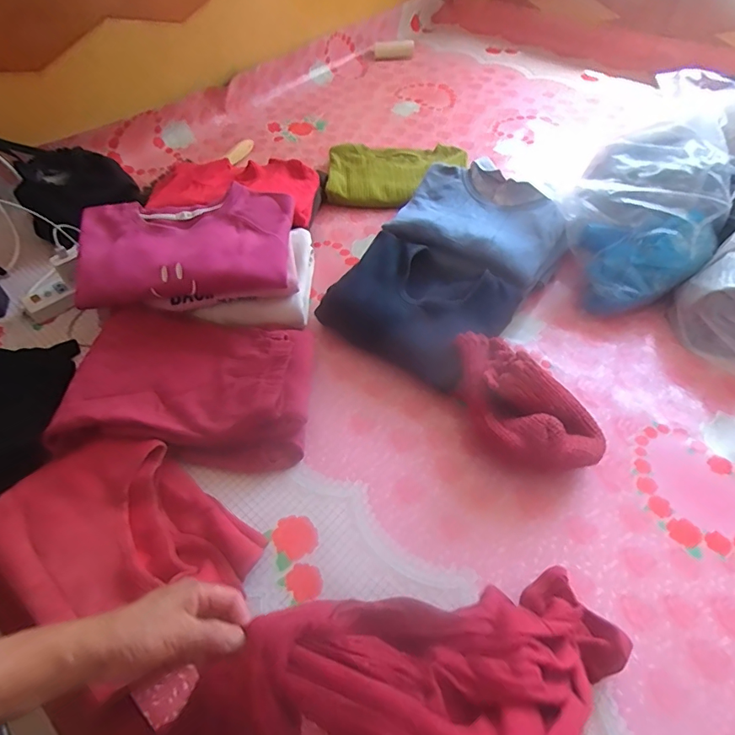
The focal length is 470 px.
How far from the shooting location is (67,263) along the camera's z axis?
2.638ft

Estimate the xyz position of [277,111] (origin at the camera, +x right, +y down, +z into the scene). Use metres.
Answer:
(-0.254, -0.724, 1.325)

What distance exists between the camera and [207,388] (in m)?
0.670

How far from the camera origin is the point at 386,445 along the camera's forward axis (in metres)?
0.682

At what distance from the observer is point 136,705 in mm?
476

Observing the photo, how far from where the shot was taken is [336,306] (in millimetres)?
816

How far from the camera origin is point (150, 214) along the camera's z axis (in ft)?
2.632

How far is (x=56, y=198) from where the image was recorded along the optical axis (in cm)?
96.6

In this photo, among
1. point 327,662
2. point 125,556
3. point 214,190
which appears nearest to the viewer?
point 327,662

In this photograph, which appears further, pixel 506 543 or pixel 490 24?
pixel 490 24

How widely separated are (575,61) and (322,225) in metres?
1.173

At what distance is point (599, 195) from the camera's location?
0.813 meters

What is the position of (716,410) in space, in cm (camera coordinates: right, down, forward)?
(52.9, 6.6, 71.0)

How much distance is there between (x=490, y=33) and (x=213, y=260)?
153.4 cm

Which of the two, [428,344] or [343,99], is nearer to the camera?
[428,344]

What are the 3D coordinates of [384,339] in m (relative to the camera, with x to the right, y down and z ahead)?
(0.029, -0.048, 0.792)

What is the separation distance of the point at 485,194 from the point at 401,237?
201 mm

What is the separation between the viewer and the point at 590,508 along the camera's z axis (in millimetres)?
615

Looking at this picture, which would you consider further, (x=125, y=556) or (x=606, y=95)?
(x=606, y=95)

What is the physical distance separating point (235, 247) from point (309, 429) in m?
0.315

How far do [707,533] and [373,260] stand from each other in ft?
2.033

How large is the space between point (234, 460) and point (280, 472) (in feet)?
0.209

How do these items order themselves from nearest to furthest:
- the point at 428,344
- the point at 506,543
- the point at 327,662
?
the point at 327,662
the point at 506,543
the point at 428,344
